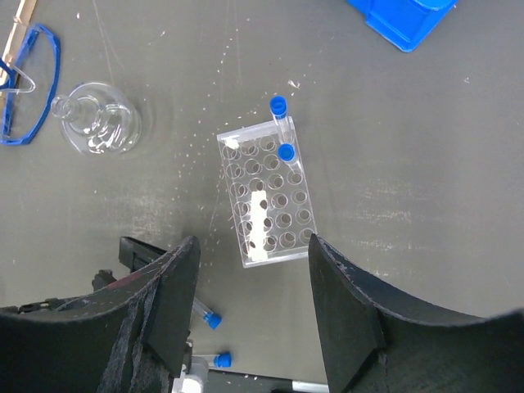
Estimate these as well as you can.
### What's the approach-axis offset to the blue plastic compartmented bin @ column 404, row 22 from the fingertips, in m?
0.221 m

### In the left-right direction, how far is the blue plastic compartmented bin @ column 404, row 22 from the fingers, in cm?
Right: 13.1 cm

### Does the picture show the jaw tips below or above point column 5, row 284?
Above

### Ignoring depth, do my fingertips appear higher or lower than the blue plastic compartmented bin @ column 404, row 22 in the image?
Lower

